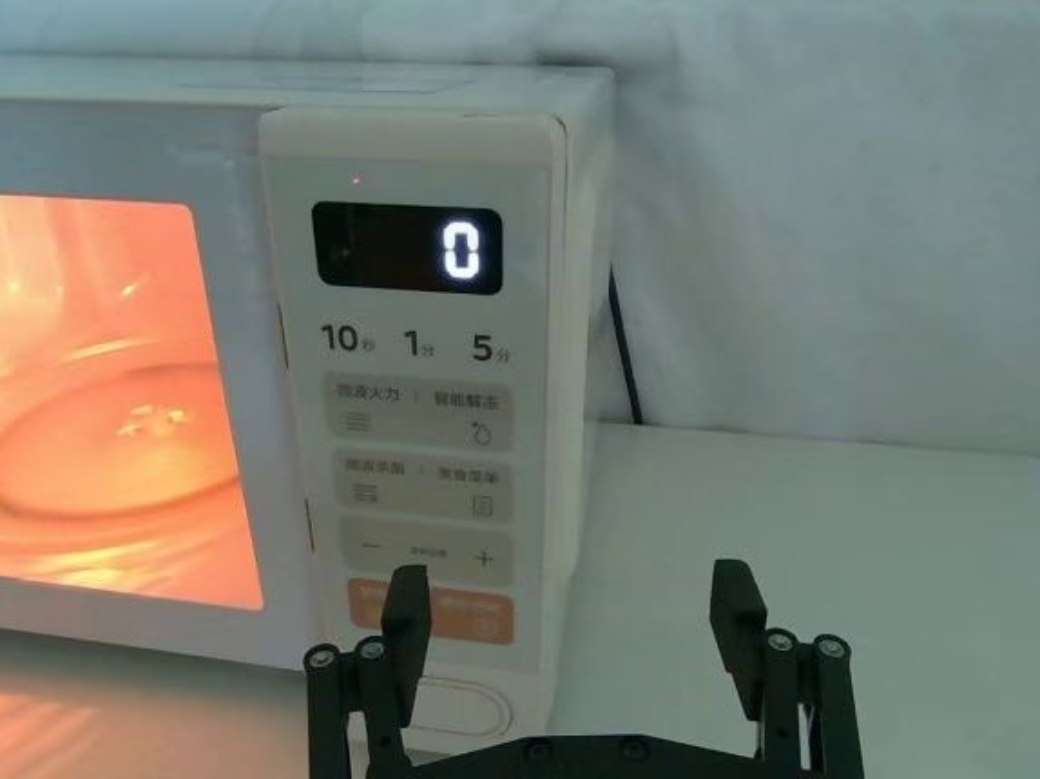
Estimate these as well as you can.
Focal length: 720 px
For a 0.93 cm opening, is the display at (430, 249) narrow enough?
Nope.
